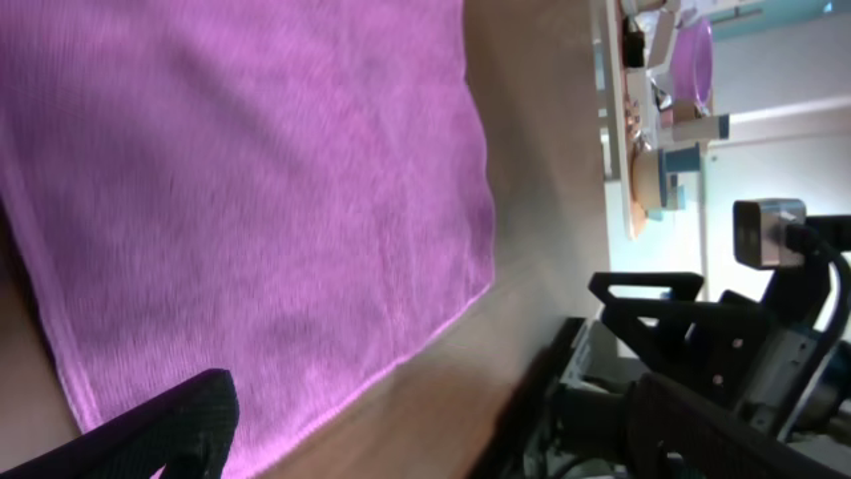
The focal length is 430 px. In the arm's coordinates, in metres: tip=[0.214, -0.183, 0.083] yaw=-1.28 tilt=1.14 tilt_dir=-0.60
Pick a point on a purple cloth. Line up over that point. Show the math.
Purple cloth: pixel (249, 204)
Going straight down, the gripper lands at: (189, 362)
Gap right in the picture ~ 0.018 m
Gap up in the picture ~ 0.056 m
Picture right, in the arm's axes = (cos(yaw), sin(yaw)) = (cos(-1.28), sin(-1.28)) = (0.287, -0.958)
Picture up, in the arm's axes = (-sin(yaw), cos(yaw)) = (0.958, 0.287)
Move = gap right * picture right + gap up * picture up = 0.018 * (0.287, -0.958) + 0.056 * (0.958, 0.287) = (0.059, -0.001) m
Goal = tip + move = (0.214, -0.183) + (0.059, -0.001) = (0.273, -0.184) m
Distance to move = sqrt(0.059**2 + (-0.001)**2) = 0.059 m
Lined up already (within 0.02 m)? 0.059 >= 0.02, so no
